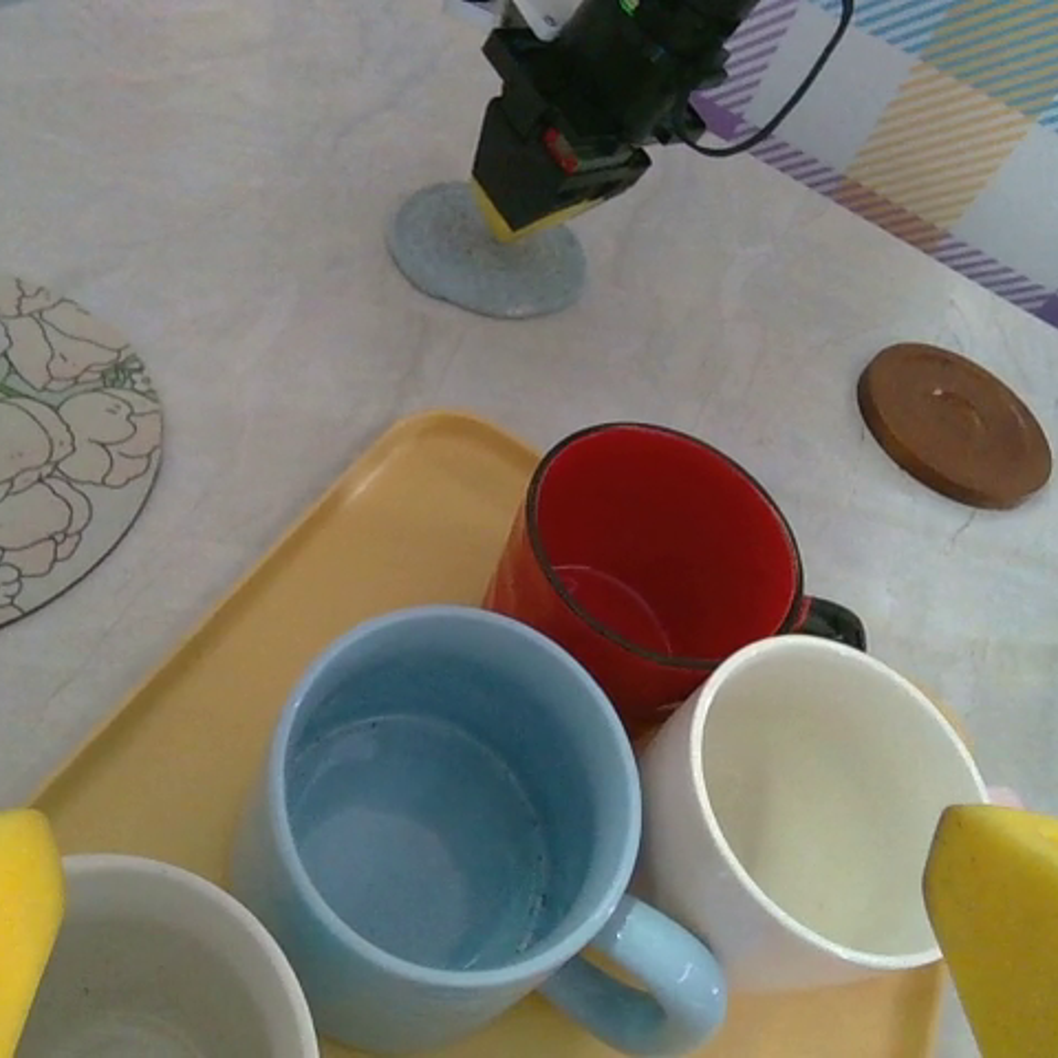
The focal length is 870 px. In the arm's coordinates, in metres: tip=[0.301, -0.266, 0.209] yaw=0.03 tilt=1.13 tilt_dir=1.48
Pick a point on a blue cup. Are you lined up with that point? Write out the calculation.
Blue cup: at (433, 838)
Going straight down, the gripper lands: below the image
Error right in the image ≈ 0.025 m
Error up in the image ≈ 0.061 m
Image right, in the arm's axes = (cos(yaw), sin(yaw)) = (cos(0.03), sin(0.03)) = (1.000, 0.030)
Image up, in the arm's axes = (-sin(yaw), cos(yaw)) = (-0.030, 1.000)
Move = error right × image right + error up × image up = 0.025 × (1.000, 0.030) + 0.061 × (-0.030, 1.000) = (0.023, 0.062) m
Target = tip + move = (0.301, -0.266) + (0.023, 0.062) = (0.324, -0.204) m
Length of the move = √(0.023² + 0.062²) = 0.066 m
Lined up (within 0.02 m)? 0.066 ≥ 0.02, so no
